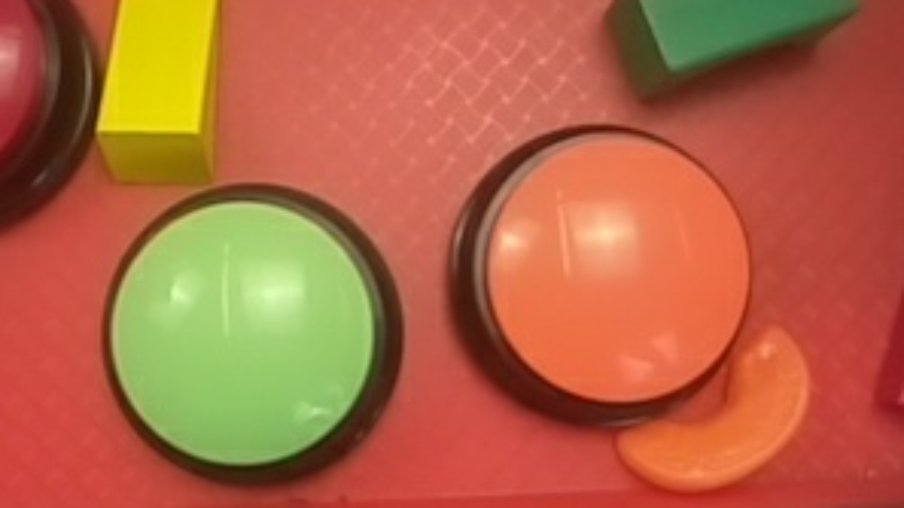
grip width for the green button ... 3.2 inches
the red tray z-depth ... 11.6 inches
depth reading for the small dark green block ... 10.8 inches
